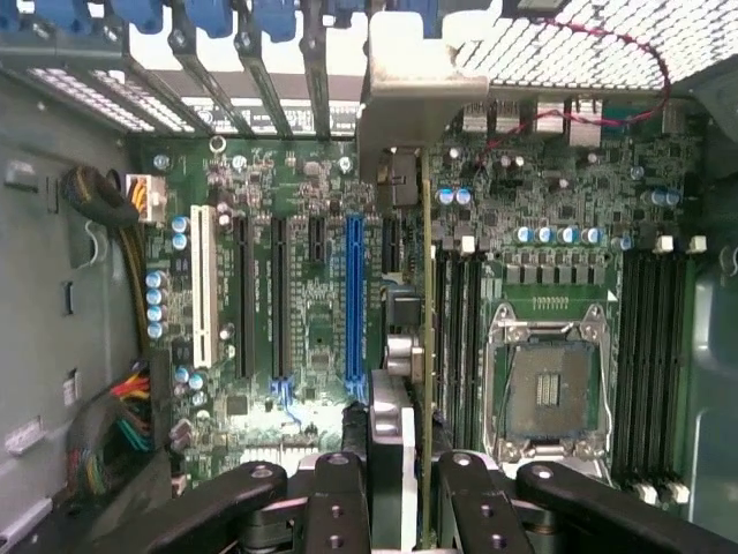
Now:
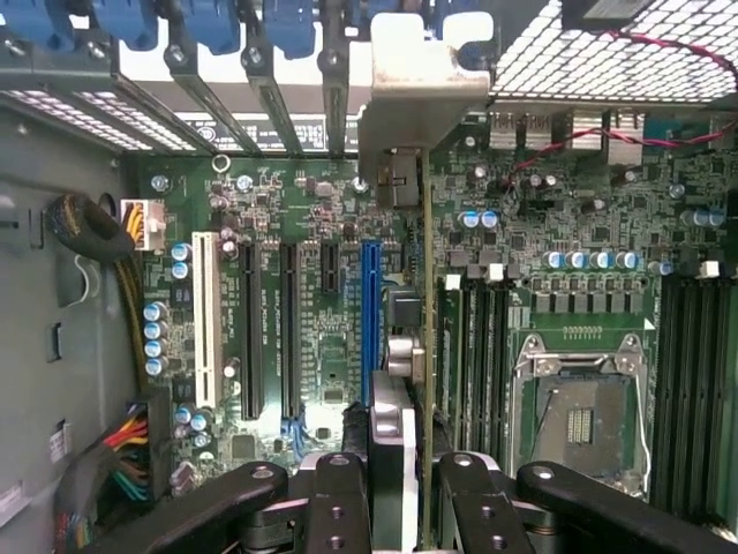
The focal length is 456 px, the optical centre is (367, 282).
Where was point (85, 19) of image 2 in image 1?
[101, 7]
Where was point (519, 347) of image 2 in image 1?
[491, 316]
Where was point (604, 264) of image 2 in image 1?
[569, 239]
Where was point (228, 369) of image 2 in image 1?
[223, 333]
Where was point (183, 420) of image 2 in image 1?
[182, 380]
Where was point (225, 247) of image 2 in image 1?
[221, 220]
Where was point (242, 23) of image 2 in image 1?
[235, 11]
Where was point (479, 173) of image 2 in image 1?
[453, 154]
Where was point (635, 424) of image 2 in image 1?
[599, 388]
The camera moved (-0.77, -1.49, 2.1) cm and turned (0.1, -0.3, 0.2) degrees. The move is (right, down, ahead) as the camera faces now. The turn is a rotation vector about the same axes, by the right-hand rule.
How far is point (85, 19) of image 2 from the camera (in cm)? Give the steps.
Match in image 1: (101, 7)
Lens distortion: small
Corrected for the turn = (101, 7) rotated by (-0.1, 0.3, -0.2) degrees = (104, 10)
Shift in x = 104 − 85 = 19 px
Pixels from centre = 104 − 367 = -263 px
Depth = (focal length × move right − pixels from centre × move ahead) ÷ shift = (456 × (-0.77) − (-263) × 2.1) ÷ 19 = (-351.12 − (-552.3)) ÷ 19 = 201.18 ÷ 19 = 10.6 cm
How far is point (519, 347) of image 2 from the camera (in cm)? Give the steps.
Match in image 1: (491, 316)
Lens distortion: small
Corrected for the turn = (491, 316) rotated by (-0.1, 0.3, -0.2) degrees = (494, 316)
Shift in y = 316 − 347 = -31 px
Pixels from centre = 316 − 282 = 34 px
Depth = (focal length × move down − pixels from centre × move ahead) ÷ shift = (456 × (-1.49) − 34 × 2.1) ÷ (-31) = (-679.44 − 71.4) ÷ (-31) = -750.84 ÷ (-31) = 24.2 cm
